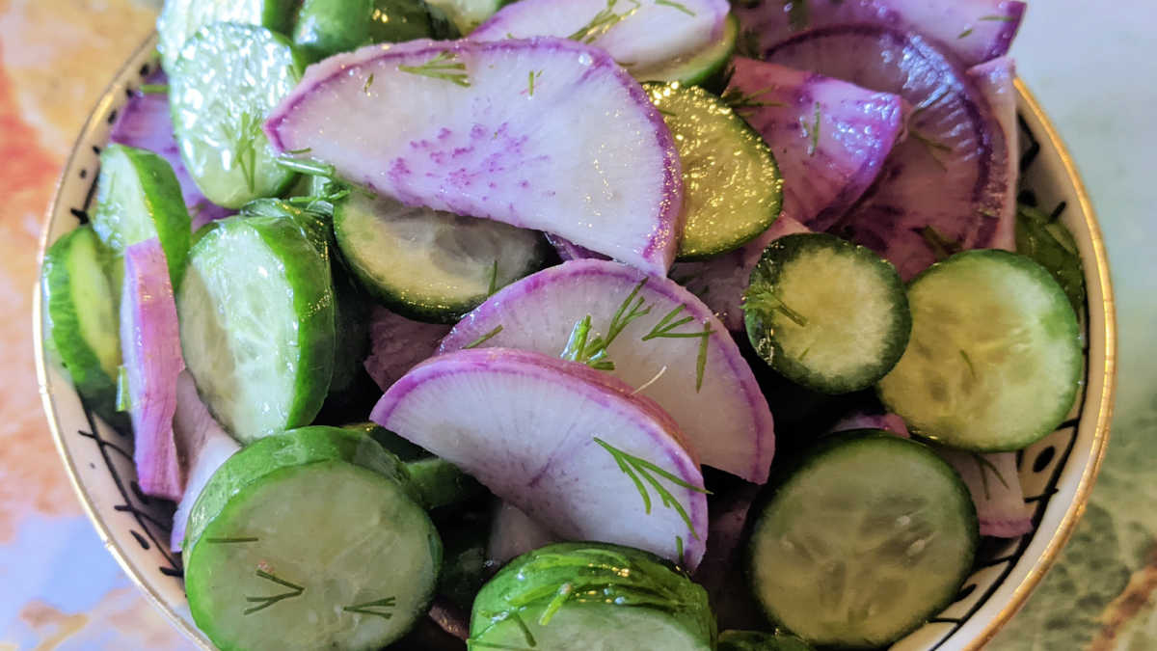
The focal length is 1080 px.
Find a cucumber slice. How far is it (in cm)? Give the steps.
Pixel: (258, 326)
Edge pixels: (249, 217), (265, 435)
Size in the image = √((265 - 249)² + (435 - 217)²) = 219 px
Real size ≈ 3.2 cm
Distance = focal length · real size / size in the image = 1080 · 3.2 / 219 = 15.8 cm
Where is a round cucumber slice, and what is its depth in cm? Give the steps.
Pixel: (310, 546)
Edge pixels: (185, 559), (435, 531)
Size in the image = √((435 - 185)² + (559 - 531)²) = 252 px
Real size ≈ 3.3 cm
Distance = focal length · real size / size in the image = 1080 · 3.3 / 252 = 14.1 cm
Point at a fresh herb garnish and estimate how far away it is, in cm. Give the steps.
Pixel: (649, 477)
Edge pixels: (595, 437), (698, 533)
Size in the image = √((698 - 595)² + (533 - 437)²) = 141 px
Real size ≈ 1.8 cm
Distance = focal length · real size / size in the image = 1080 · 1.8 / 141 = 13.8 cm
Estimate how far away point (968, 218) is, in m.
0.181
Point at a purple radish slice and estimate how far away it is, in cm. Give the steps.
Pixel: (497, 139)
Edge pixels: (296, 91), (682, 180)
Size in the image = √((682 - 296)² + (180 - 91)²) = 396 px
Real size ≈ 5.9 cm
Distance = focal length · real size / size in the image = 1080 · 5.9 / 396 = 16.1 cm
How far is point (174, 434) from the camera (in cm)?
17.7
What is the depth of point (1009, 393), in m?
0.166
